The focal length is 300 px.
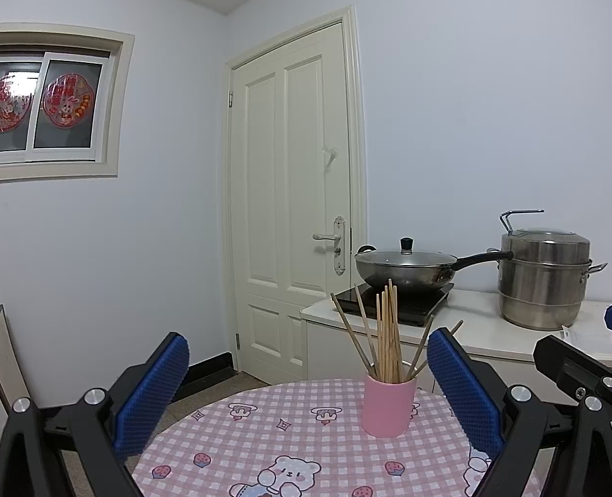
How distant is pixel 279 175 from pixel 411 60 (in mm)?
862

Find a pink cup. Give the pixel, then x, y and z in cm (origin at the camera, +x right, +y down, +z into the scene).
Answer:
[388,407], at (12.2, 23.5, 38.9)

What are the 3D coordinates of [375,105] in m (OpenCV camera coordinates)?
(0.289, -0.596, 1.136)

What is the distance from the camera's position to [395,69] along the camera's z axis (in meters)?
1.054

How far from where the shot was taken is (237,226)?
1770 mm

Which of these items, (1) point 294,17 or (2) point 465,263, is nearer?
(2) point 465,263

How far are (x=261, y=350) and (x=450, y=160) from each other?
1453 millimetres

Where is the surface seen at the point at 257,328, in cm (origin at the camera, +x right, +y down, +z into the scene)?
(-29.0, 47.6, 174.9)

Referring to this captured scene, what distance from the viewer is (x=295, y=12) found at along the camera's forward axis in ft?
4.365

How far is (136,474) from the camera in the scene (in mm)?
281

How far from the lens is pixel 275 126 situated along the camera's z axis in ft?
4.932

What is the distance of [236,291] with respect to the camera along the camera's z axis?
1.832m

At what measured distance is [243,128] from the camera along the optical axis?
1666 millimetres

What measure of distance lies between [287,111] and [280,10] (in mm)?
731

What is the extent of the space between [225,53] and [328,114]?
107.9cm

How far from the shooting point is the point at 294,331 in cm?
156.1

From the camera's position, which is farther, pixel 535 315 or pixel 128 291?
pixel 128 291

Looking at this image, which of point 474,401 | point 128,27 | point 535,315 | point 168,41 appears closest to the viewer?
point 474,401
